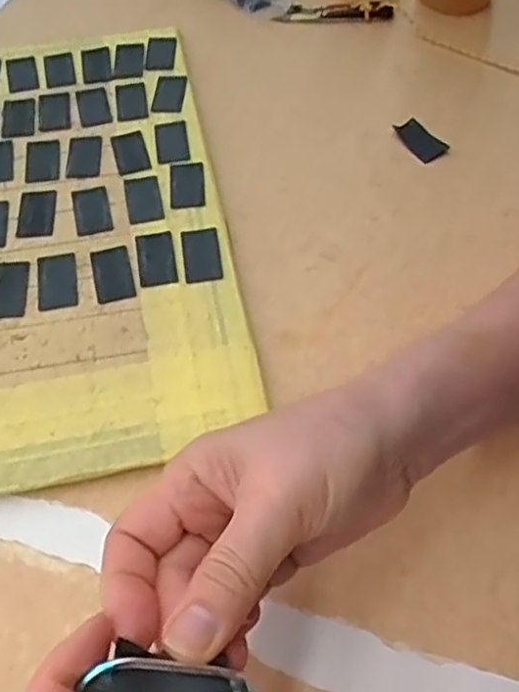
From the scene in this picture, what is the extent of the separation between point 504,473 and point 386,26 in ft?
1.351

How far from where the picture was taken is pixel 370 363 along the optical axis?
0.386 meters

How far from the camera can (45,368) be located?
0.378m

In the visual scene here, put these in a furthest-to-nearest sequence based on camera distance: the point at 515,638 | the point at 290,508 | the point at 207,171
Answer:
the point at 207,171
the point at 515,638
the point at 290,508

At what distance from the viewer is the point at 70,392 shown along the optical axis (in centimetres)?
37.0

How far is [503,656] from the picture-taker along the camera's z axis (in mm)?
298

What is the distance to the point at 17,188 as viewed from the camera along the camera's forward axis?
457mm

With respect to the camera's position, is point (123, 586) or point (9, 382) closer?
point (123, 586)

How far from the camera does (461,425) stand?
0.292m

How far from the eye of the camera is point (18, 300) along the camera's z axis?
40.5 cm

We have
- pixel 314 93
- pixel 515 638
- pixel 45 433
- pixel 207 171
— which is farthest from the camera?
pixel 314 93

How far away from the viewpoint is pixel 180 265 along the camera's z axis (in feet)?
1.368

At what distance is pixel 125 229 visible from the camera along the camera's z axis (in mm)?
435

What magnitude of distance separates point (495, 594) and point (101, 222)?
0.315m

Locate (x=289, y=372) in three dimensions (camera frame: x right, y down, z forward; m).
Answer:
(0.017, 0.015, 0.386)

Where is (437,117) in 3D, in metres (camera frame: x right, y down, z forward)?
(0.136, -0.175, 0.501)

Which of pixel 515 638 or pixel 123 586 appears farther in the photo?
pixel 515 638

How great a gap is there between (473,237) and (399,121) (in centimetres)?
12.8

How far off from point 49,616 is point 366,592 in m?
0.147

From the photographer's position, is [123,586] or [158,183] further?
[158,183]

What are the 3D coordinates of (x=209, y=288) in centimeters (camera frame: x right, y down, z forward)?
(-3.1, -3.6, 40.6)

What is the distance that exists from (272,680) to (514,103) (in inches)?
17.05

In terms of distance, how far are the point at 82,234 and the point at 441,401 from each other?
26.4cm
